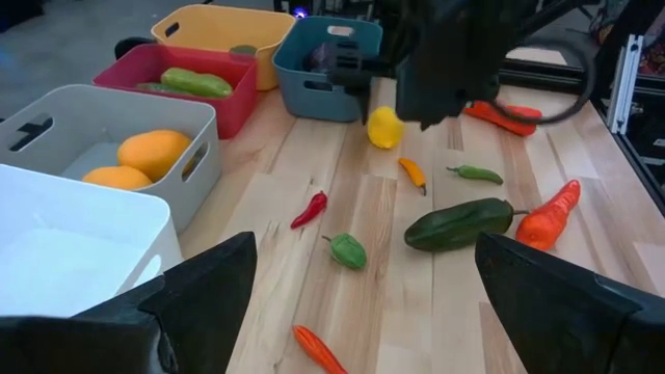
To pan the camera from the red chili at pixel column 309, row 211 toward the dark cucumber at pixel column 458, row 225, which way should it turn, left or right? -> right
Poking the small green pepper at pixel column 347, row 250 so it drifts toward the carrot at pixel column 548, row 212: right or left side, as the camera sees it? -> left
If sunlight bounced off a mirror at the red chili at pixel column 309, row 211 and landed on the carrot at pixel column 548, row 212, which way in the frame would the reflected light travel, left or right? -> right
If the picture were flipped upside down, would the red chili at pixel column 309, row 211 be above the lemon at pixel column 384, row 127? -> yes
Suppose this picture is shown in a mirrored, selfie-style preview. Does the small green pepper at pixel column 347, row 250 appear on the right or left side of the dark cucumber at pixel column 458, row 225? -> right
